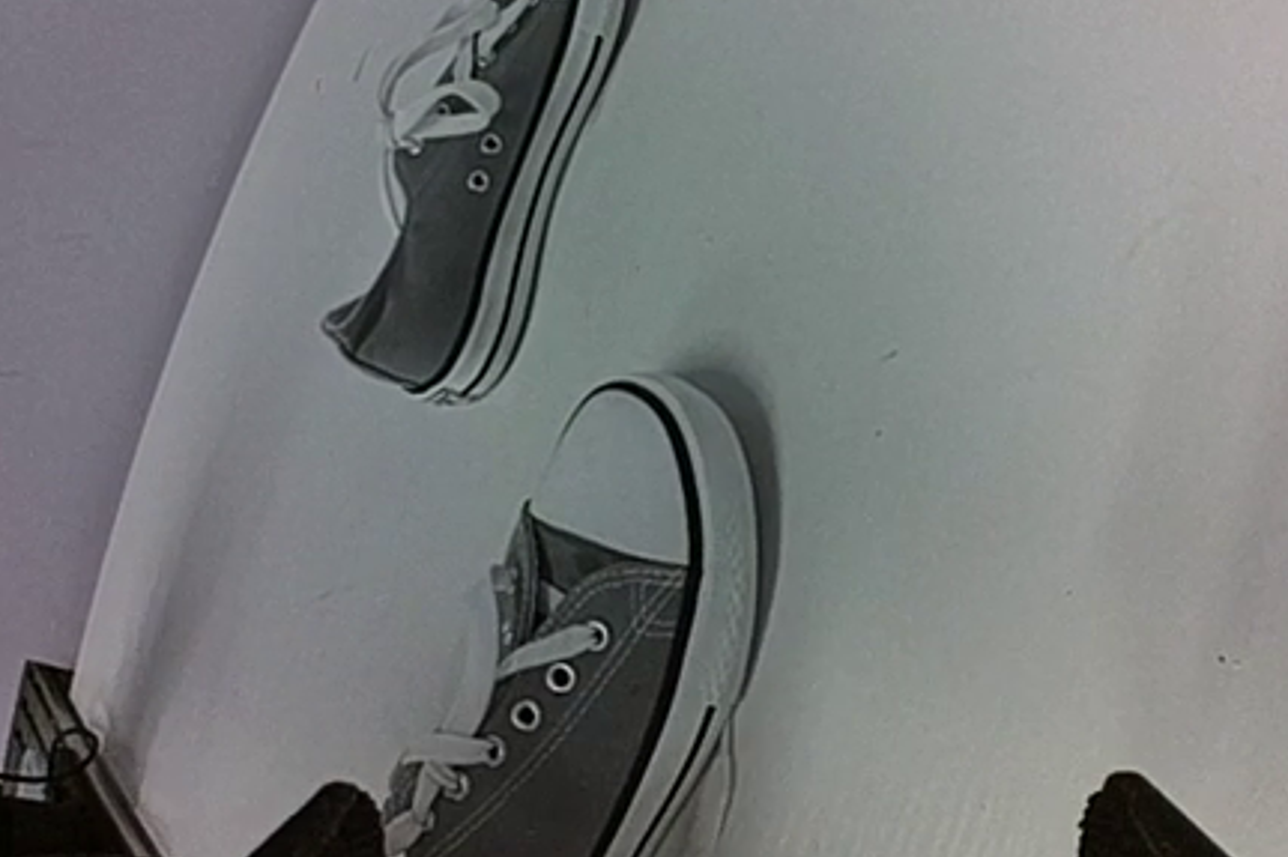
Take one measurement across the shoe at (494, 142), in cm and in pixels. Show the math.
Actual size ≈ 8.6 cm
Edges: (381, 106), (566, 166)
Apparent size = √((566 − 381)² + (166 − 106)²) = 194 px
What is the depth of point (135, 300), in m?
0.710
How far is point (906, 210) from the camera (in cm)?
32.7
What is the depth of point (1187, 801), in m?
0.211
